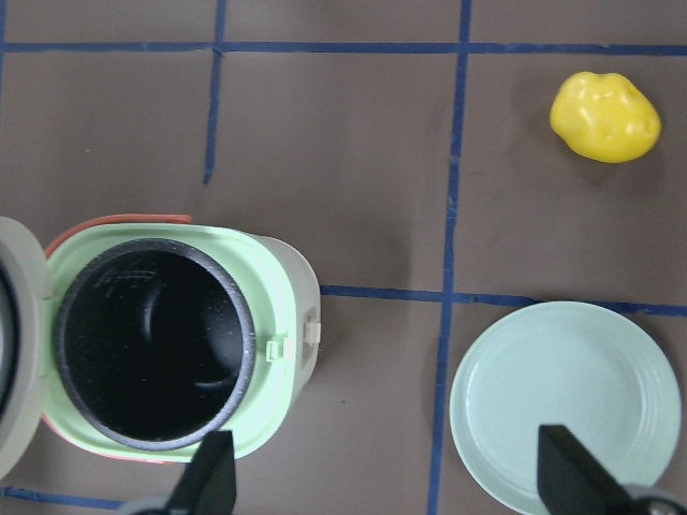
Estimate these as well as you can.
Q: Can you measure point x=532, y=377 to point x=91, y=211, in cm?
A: ~47.0 centimeters
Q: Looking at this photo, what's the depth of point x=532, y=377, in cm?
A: ~46.1 centimeters
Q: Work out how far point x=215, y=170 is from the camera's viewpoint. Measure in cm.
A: ~50.1 centimeters
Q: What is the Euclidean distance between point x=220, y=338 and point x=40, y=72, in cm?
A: ~35.0 centimeters
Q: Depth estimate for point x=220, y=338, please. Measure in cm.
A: ~45.0 centimeters
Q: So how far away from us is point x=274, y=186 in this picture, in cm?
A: ~49.5 centimeters
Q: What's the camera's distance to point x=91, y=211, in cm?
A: ~51.6 centimeters
